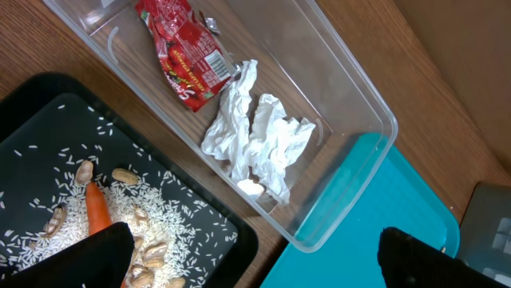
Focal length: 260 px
How far ahead of the fingertips, along the approach axis, is the black tray at [50, 90]?
Answer:
17.4cm
How much farther forward along the tool axis is the red snack wrapper at [197, 69] than the fingertips?
Answer:
21.6cm
Which way should I jog the tool to line it up with the tissue at [226, 139], left or right?
Answer:
left
What horizontal-and-vertical displacement aligns the gripper with the black tray at [50, 90]?
Answer:
19.9cm left, 1.0cm up
Am I, at my fingertips, closer than 10cm to the carrot at [98, 216]? Reply YES or NO.
Answer:
NO
Before grasping the red snack wrapper at [197, 69], does the gripper need to go left? Reply YES or NO.
Answer:
YES
